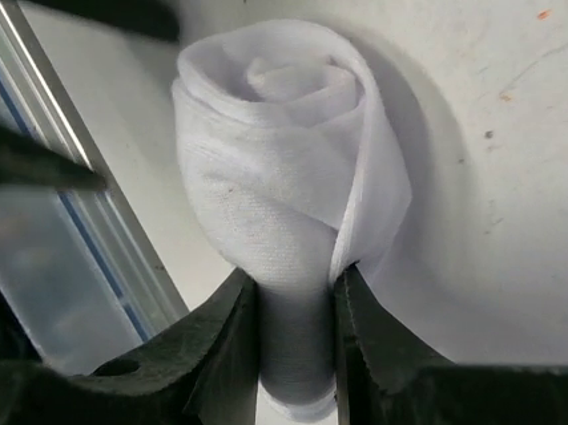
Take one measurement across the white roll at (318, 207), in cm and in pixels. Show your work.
Actual size: about 4.9 cm
Opposite edges: (214, 245), (405, 176)
Size in pixels = sqrt((405 - 214)^2 + (245 - 176)^2) = 203 px
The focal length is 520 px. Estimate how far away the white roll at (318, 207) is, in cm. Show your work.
Depth = focal length * actual size / size in pixels = 520 * 4.9 / 203 = 12.6 cm
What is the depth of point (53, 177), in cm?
14.2
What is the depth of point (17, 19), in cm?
26.6
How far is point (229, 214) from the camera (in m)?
0.12
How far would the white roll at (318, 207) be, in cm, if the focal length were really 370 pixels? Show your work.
Depth = focal length * actual size / size in pixels = 370 * 4.9 / 203 = 8.9 cm
